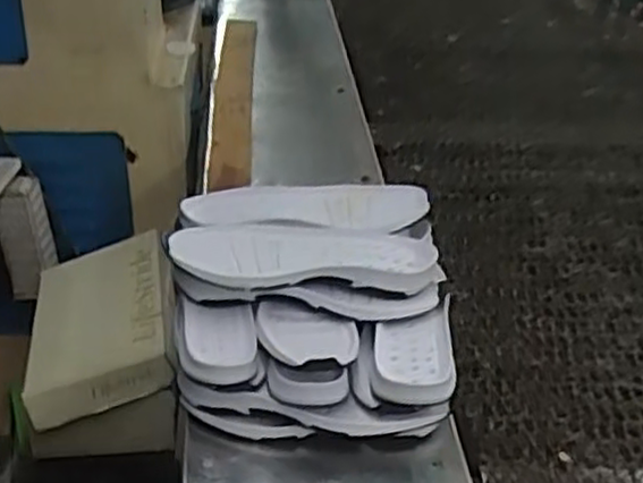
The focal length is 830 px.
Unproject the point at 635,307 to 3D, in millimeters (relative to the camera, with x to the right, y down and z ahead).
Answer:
(383, 86, 1078)

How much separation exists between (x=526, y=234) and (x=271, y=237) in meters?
0.505

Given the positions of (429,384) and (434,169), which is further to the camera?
(434,169)

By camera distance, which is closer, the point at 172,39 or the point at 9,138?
the point at 9,138

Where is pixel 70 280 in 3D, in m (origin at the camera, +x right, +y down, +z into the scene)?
(-0.389, 0.060, 1.261)

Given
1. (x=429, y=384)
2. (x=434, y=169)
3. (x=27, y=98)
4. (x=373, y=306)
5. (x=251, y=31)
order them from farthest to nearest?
(x=251, y=31) > (x=434, y=169) > (x=27, y=98) > (x=373, y=306) > (x=429, y=384)

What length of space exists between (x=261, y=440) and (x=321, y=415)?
0.075 metres

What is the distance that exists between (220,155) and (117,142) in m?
0.168

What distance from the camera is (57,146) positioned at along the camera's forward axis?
4.285 feet

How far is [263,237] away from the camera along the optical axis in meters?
0.847

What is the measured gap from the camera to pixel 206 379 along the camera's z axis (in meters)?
0.761

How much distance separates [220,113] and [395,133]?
380 millimetres

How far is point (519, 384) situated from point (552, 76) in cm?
87.0

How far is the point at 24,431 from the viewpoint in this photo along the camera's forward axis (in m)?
1.096

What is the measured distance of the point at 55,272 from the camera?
50.29 inches

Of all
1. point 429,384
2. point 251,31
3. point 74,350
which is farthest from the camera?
point 251,31

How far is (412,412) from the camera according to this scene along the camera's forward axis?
2.482 feet

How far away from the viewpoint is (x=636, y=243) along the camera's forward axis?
122.0 cm

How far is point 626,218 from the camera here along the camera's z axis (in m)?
1.276

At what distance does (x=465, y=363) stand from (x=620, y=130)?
0.826 m

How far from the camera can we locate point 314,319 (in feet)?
2.711

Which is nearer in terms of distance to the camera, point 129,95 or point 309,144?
point 129,95

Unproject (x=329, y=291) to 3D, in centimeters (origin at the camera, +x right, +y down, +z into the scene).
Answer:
(0.6, 5.1, 82.6)
